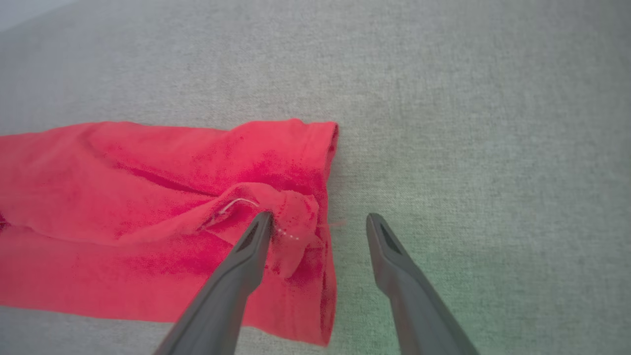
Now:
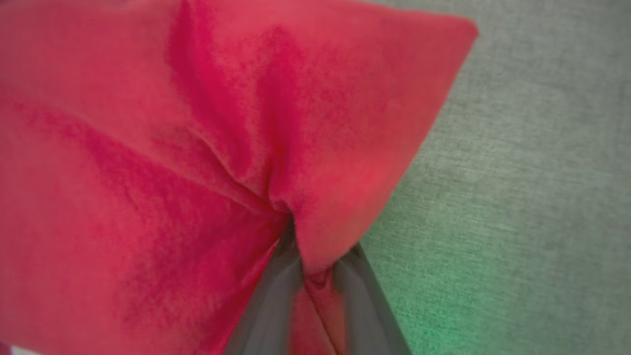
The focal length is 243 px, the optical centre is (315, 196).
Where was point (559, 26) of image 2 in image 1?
[356, 63]
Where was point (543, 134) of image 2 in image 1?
[357, 119]
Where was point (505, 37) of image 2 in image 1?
[326, 77]
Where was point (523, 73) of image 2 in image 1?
[339, 91]
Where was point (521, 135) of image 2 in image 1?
[345, 122]
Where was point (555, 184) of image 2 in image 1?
[372, 143]
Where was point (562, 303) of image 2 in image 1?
[400, 213]
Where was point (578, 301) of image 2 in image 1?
[412, 210]
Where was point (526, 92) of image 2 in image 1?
[343, 100]
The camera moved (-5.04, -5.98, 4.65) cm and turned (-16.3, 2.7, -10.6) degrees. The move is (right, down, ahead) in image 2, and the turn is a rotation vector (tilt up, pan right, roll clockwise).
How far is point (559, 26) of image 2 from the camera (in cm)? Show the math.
In image 1: (356, 63)
Lens distortion: too large to triangulate
Depth by eye ≈ 8.3 cm
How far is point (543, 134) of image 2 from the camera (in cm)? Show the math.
In image 1: (357, 119)
Lens distortion: too large to triangulate
Depth by eye ≈ 8.4 cm
